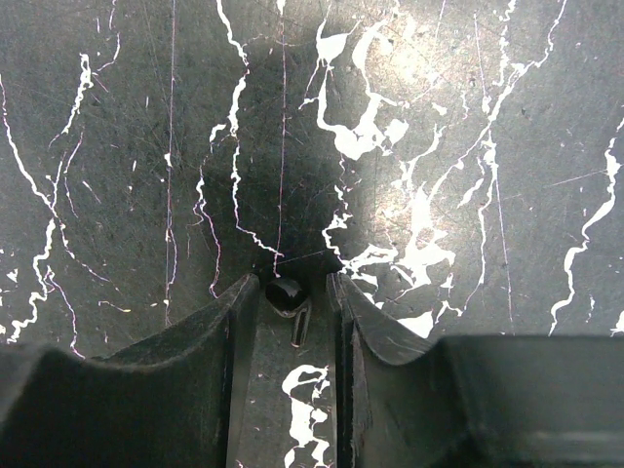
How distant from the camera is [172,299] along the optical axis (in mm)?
156

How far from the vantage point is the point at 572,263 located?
148 millimetres

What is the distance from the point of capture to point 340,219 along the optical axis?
14.2 cm

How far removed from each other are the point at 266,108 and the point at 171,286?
3.12 inches

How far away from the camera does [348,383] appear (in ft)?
0.245

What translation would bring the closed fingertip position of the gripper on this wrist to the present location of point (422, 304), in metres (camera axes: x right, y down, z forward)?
(0.053, 0.011, 0.007)

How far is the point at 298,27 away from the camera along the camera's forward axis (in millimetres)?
117

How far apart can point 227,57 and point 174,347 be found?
9.1 cm

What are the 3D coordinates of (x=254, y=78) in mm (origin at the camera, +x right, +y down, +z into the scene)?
(-19, -51, 123)

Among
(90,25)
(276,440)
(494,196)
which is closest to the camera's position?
(90,25)

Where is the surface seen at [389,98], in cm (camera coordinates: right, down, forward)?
(2.5, -4.5, 12.5)

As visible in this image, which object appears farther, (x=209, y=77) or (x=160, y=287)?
(x=160, y=287)

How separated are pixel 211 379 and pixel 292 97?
0.301ft

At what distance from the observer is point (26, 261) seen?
0.150 m

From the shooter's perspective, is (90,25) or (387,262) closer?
(90,25)

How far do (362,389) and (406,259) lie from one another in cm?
9.3

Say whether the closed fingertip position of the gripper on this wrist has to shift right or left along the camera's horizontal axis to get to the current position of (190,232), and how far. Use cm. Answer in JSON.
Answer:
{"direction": "left", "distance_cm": 3.8}

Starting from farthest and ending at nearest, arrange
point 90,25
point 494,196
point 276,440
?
point 276,440, point 494,196, point 90,25

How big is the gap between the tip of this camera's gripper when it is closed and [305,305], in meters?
0.013

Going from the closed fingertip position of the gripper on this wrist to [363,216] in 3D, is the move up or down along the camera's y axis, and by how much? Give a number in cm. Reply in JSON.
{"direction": "up", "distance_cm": 2.4}

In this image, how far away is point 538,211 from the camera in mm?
140

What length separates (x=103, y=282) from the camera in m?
0.153

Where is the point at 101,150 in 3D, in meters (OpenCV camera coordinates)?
(-0.073, -0.030, 0.132)

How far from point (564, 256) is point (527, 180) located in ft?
0.120

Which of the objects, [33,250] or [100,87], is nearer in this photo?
[100,87]

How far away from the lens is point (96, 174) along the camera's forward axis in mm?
136
